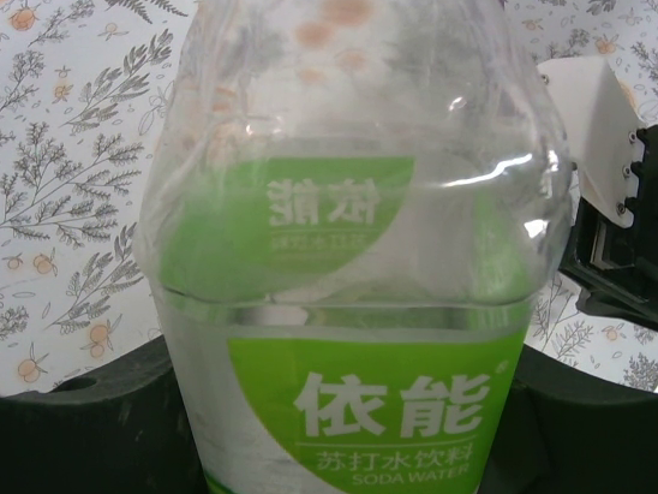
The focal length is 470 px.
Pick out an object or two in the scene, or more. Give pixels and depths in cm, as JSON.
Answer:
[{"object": "green label", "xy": [365, 357], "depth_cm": 7.0}]

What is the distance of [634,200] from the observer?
0.699 feet

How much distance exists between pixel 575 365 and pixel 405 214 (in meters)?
0.323

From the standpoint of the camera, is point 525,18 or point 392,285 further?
point 525,18

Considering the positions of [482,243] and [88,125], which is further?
[88,125]

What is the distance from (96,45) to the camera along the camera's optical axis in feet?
1.180

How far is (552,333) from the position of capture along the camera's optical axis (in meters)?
0.336

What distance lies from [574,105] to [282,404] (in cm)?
19.1

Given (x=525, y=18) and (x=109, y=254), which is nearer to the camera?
(x=109, y=254)

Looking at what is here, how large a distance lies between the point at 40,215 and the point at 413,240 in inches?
13.21

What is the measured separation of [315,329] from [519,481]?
41mm

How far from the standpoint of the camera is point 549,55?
1.277ft

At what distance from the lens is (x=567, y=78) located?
0.679ft

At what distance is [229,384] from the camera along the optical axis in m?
0.075

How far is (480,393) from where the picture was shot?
0.074 meters

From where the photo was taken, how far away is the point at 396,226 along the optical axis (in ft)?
0.226

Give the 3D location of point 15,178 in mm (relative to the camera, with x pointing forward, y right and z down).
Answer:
(332, -222, -48)

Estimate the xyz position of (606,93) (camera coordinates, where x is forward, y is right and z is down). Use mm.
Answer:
(203, 123, -68)
